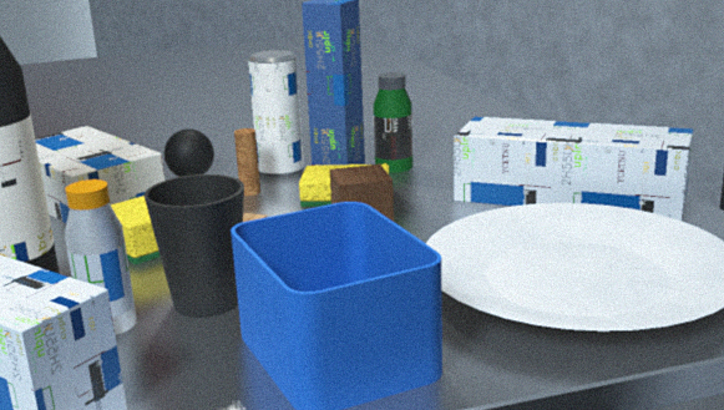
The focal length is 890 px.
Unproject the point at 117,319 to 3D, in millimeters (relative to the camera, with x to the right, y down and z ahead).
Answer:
(-184, 86, 657)

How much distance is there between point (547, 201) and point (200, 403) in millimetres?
435

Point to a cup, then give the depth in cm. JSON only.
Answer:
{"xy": [197, 239], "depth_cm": 65.1}

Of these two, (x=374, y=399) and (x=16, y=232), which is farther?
(x=16, y=232)

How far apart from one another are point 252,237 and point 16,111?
0.688 feet

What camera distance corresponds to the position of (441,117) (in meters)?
1.216

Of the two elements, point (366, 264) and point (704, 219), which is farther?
point (704, 219)

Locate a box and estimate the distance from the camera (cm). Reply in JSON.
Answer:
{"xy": [572, 165], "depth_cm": 84.8}

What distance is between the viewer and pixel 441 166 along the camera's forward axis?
1015mm

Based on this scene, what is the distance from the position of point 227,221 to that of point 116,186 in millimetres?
267

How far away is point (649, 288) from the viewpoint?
2.275 ft

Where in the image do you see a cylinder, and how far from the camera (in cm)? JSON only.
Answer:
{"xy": [247, 160], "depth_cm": 93.3}

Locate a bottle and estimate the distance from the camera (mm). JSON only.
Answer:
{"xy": [393, 123], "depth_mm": 981}

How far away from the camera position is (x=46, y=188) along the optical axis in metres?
0.901

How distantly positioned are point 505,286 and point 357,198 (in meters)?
0.177

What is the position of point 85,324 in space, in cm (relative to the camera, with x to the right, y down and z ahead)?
(-16.4, 7.1, 51.7)

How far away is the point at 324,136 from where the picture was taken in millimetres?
952

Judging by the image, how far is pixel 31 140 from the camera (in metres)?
0.692

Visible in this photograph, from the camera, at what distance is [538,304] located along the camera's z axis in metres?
0.674

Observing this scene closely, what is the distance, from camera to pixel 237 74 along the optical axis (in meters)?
1.554
